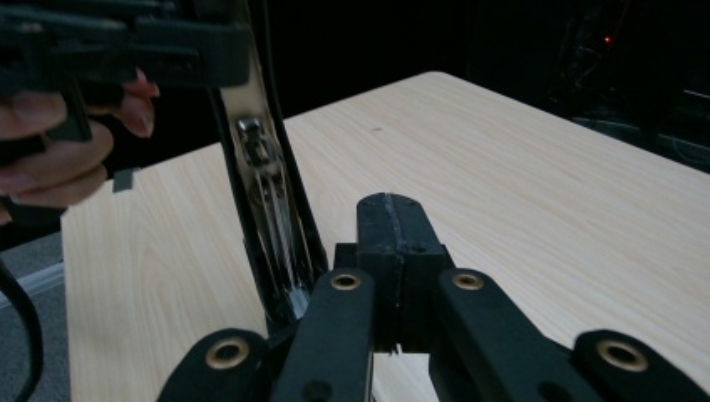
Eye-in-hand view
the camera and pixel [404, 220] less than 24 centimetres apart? Yes.
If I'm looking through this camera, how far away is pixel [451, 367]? 7.0 centimetres.
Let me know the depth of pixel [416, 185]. 40.0 centimetres.
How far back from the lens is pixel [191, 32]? 12.9 centimetres.
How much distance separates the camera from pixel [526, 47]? 135.0 centimetres.
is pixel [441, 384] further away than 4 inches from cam No.
